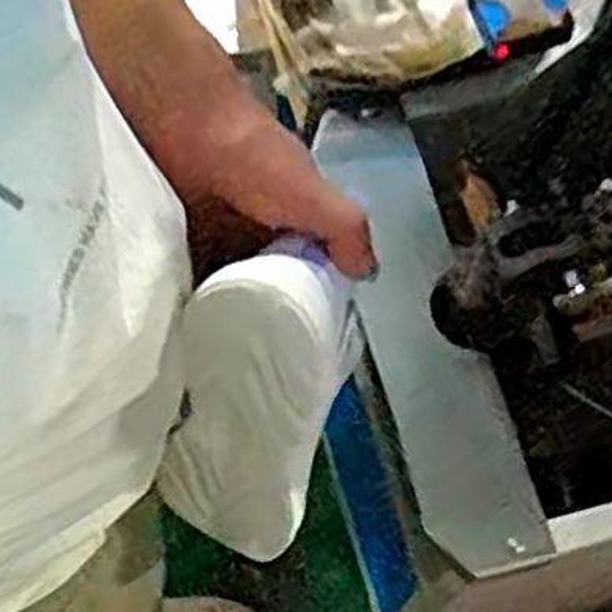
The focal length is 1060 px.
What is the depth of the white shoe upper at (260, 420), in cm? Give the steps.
Opposite edges: (304, 241), (203, 534)
True size ≈ 18.3 cm
Size in the image = √((304 - 203)² + (534 - 241)²) = 310 px
Distance = focal length · true size / size in the image = 1060 · 18.3 / 310 = 62.6 cm
